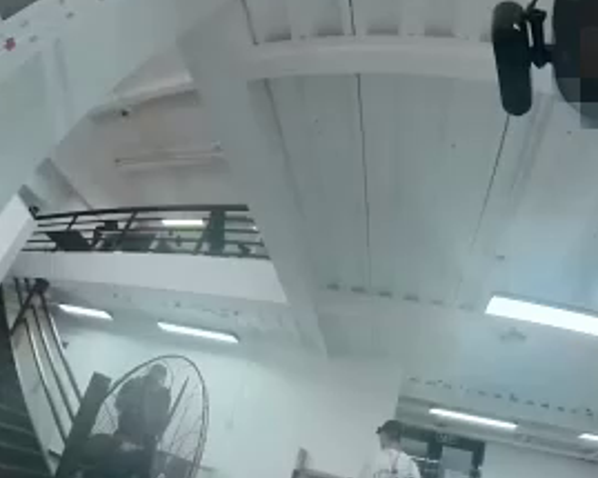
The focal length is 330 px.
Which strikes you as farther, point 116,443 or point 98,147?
point 98,147

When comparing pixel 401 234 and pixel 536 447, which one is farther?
pixel 536 447

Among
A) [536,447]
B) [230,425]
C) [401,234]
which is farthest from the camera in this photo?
[536,447]

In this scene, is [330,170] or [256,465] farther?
[256,465]

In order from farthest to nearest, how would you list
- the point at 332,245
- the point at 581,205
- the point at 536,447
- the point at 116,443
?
the point at 536,447 > the point at 332,245 > the point at 581,205 > the point at 116,443

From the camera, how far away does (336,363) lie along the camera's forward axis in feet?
12.220

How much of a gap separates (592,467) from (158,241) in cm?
766.0

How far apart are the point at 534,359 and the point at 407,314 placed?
60.45 inches

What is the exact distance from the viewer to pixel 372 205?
225.5cm

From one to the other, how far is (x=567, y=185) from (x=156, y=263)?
379.7cm

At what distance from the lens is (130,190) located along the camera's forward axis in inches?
259.66

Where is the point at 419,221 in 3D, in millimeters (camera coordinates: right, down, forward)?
(783, -143, 2216)

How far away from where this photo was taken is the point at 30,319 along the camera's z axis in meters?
3.968

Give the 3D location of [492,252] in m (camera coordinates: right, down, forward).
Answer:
(1.320, 0.025, 2.165)

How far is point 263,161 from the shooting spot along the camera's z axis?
1.984 metres

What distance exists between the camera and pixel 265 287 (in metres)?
3.208

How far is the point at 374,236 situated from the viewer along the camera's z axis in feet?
8.063

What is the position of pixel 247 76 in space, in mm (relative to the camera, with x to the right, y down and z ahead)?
(-233, -761, 1611)

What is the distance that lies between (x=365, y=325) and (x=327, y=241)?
3.878ft

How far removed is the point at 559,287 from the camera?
2139 millimetres

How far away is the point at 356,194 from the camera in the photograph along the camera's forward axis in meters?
2.227

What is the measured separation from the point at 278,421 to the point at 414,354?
1.754 meters

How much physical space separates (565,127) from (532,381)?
10.233 feet
